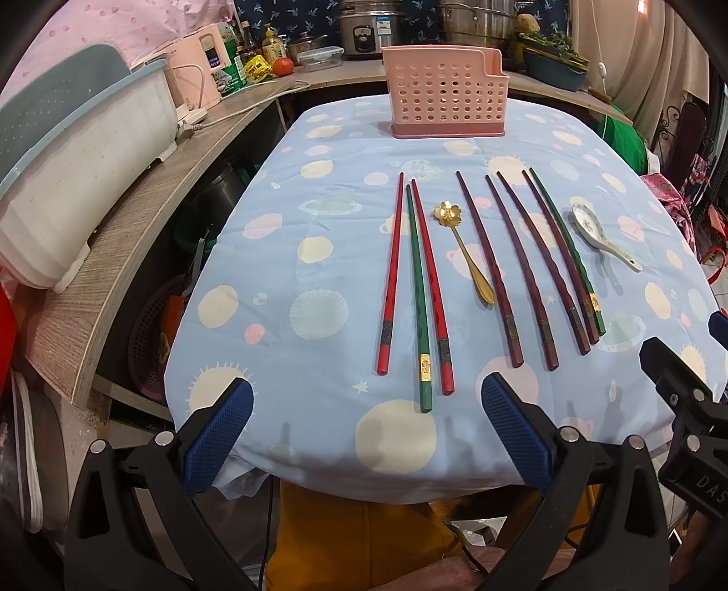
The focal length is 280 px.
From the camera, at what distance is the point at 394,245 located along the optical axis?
249 millimetres

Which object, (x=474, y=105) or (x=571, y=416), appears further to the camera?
(x=474, y=105)

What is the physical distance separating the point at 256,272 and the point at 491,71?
0.46 m

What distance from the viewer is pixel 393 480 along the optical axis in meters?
0.15

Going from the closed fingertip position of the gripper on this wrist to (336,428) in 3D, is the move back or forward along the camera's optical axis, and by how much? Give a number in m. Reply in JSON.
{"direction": "forward", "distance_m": 0.040}

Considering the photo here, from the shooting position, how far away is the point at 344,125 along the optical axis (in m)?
0.44

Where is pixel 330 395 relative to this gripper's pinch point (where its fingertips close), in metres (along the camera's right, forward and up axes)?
(-0.024, 0.053, -0.035)

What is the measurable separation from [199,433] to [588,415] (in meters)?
0.23

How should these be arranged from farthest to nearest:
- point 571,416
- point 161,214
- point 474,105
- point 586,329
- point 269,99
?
1. point 269,99
2. point 474,105
3. point 161,214
4. point 586,329
5. point 571,416

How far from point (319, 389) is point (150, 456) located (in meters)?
0.14

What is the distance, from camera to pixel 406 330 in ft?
0.67

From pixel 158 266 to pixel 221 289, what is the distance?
48.5cm

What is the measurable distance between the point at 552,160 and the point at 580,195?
0.08 meters

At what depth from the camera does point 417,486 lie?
15.2cm

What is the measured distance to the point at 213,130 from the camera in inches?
14.95

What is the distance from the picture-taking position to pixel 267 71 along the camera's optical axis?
2.310 feet

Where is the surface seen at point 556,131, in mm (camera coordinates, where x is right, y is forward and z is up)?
(368, 374, 315)

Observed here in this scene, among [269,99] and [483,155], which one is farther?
[269,99]

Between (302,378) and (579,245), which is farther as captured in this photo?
(579,245)

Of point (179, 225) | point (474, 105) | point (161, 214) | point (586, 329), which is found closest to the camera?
point (586, 329)

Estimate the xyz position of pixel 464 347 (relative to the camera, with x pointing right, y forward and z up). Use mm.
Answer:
(72, 190, -38)

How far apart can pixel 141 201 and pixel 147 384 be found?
351 millimetres

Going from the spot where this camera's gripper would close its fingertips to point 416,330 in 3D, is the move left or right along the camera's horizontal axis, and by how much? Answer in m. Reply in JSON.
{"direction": "right", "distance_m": 0.038}

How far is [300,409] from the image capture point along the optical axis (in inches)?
7.10

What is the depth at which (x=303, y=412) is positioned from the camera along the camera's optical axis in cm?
17.9

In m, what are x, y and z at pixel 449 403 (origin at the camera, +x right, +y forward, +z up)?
(0.056, 0.169, -0.072)

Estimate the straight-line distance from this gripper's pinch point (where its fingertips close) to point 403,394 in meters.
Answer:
0.06
